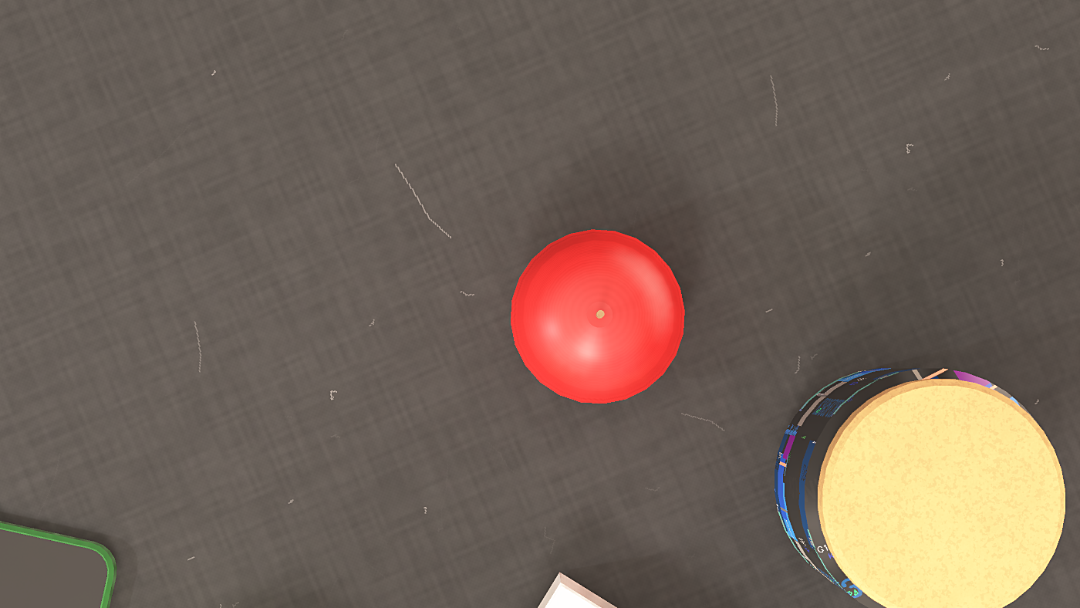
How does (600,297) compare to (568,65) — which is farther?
(568,65)

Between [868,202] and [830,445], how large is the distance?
13.2 centimetres

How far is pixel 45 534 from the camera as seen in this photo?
0.729m

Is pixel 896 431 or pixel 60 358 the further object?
pixel 60 358

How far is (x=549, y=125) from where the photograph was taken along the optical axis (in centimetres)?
74.1

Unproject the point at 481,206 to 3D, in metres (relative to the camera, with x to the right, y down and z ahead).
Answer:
(-0.021, -0.035, 0.740)

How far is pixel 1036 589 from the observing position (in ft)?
2.413

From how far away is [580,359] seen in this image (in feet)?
2.251

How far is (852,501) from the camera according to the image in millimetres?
627

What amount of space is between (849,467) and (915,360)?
121mm

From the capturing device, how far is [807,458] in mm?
653

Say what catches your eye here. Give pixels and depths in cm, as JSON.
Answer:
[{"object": "jar", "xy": [920, 489], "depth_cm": 62.7}]

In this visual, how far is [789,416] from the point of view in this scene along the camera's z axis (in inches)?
29.03

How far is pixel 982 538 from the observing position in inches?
24.68

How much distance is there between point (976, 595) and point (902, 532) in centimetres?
2.9

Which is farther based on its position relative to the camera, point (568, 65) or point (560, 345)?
point (568, 65)

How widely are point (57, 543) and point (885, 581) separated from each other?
0.295m

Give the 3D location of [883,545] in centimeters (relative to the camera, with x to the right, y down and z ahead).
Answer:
(10.5, 7.4, 62.7)
